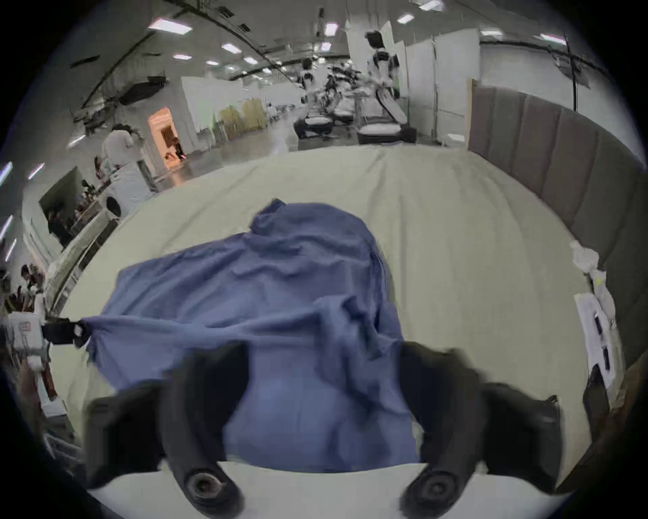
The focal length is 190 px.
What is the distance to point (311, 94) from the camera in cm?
251.4

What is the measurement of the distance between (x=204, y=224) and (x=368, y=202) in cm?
40.0

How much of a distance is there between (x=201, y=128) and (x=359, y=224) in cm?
752.9

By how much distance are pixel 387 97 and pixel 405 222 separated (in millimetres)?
2248

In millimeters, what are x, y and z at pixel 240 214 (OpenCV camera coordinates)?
(-199, -108, 422)

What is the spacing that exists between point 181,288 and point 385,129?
91.50 inches

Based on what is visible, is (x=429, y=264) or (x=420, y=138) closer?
(x=429, y=264)

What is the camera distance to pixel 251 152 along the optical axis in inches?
132.00

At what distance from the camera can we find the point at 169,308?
0.24 metres

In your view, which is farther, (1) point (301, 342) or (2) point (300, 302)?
(2) point (300, 302)

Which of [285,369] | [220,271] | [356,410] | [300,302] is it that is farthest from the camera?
[220,271]

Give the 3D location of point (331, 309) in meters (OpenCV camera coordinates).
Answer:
(0.008, 0.052, 0.196)

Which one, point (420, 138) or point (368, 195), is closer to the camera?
point (368, 195)

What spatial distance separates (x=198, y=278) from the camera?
0.27 m

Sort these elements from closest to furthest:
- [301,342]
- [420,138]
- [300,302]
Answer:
[301,342], [300,302], [420,138]

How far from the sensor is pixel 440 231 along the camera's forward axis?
29.7 centimetres

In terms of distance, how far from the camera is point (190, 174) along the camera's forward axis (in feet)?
11.00

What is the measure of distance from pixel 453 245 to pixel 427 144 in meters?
2.84

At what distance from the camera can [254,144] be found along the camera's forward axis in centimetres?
399.7

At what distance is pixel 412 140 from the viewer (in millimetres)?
1796

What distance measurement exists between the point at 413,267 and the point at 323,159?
542 millimetres

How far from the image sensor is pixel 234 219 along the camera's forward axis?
411 mm

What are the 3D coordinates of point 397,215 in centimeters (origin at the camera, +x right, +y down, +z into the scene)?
(13.9, -8.3, 34.0)
